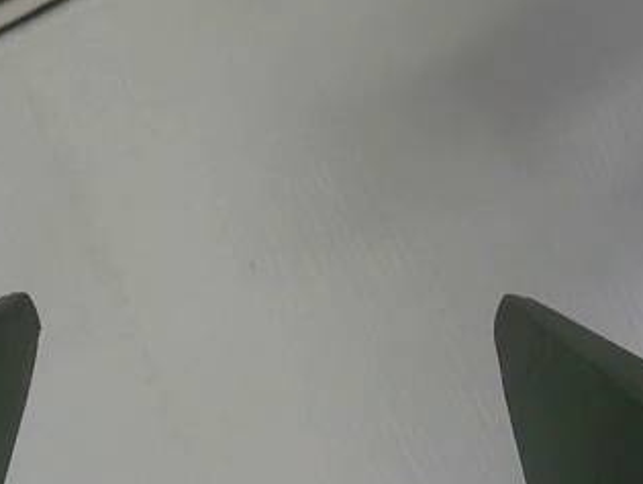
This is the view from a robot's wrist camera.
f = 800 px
I'm trying to figure out how much farther back the spot at (194, 31) is than the spot at (639, 143). Any idea?
[A] 1.1 in
[B] 2.6 in
[C] 0.7 in
[D] 1.7 in
Answer: [B]
Ranking the spot at (525, 203) and the spot at (376, 337) by distance from the camera, which comes out farther?
[A] the spot at (376, 337)
[B] the spot at (525, 203)
Answer: [A]
Depth reading at the spot at (299, 282)?
[A] 13.4 in
[B] 20.0 in
Answer: [A]
Depth reading at the spot at (448, 378)?
[A] 3.1 in
[B] 25.4 in
[C] 6.3 in
[D] 12.6 in
Answer: [D]
